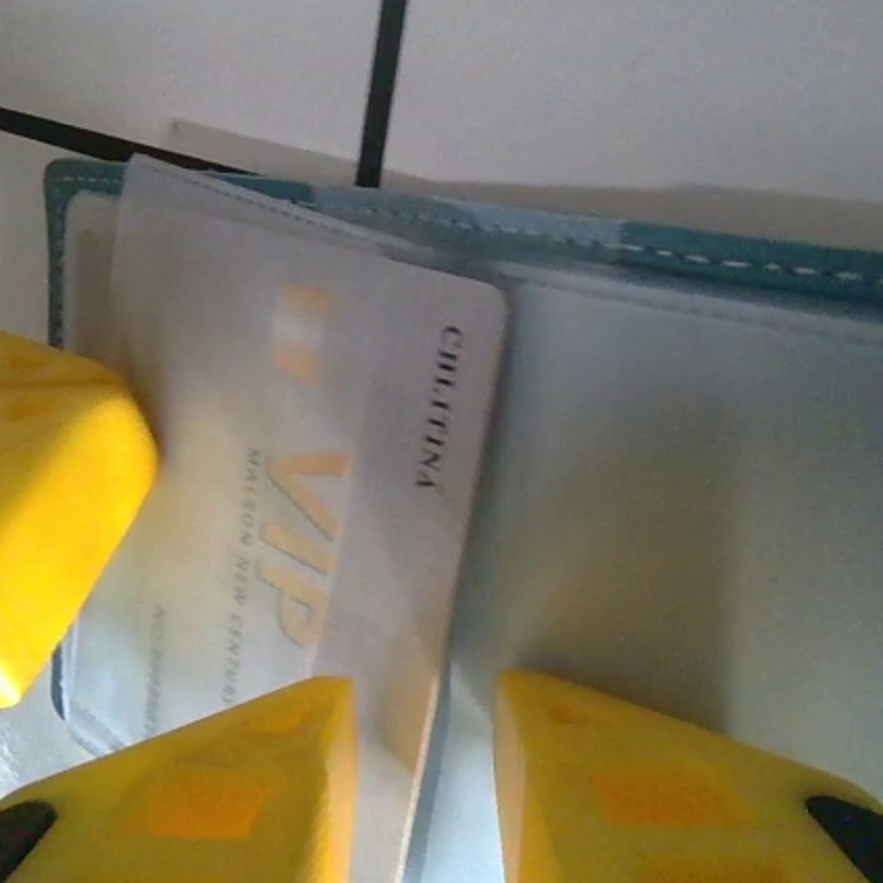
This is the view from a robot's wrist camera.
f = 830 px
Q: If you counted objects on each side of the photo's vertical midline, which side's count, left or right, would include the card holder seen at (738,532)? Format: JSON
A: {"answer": "right"}
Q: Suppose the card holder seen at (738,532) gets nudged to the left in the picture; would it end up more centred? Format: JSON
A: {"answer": "yes"}
